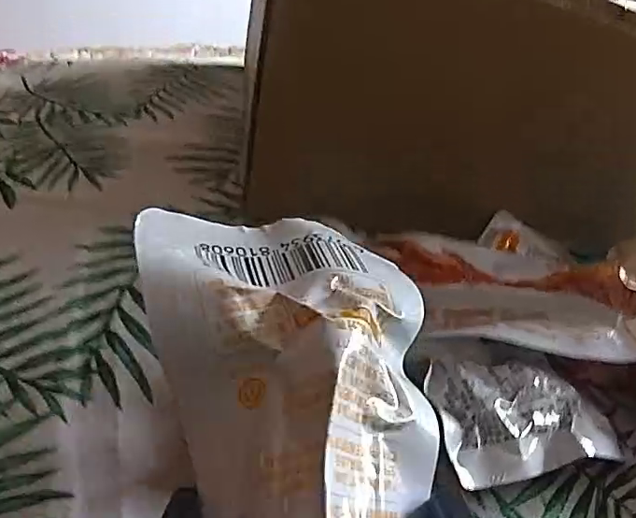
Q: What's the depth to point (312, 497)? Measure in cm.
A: The depth is 9.1 cm.
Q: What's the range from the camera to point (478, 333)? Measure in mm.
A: About 181 mm.
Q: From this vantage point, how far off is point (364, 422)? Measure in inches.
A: Close to 4.1 in.
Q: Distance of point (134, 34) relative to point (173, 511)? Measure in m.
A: 2.057 m
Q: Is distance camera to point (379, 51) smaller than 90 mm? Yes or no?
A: no
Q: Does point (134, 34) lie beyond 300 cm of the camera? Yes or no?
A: no
